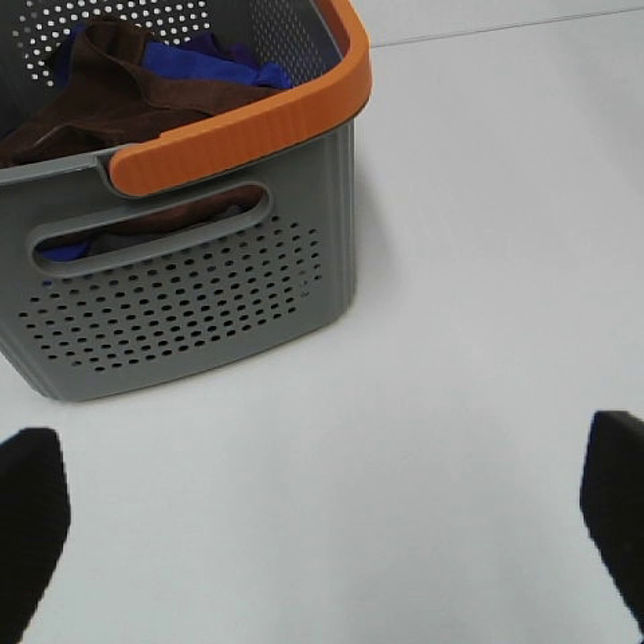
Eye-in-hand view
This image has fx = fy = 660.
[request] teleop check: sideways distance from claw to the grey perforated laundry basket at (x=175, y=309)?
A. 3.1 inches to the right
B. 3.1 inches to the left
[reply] B.
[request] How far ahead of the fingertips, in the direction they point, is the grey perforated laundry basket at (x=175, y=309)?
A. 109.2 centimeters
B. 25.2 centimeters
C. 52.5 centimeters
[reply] B.
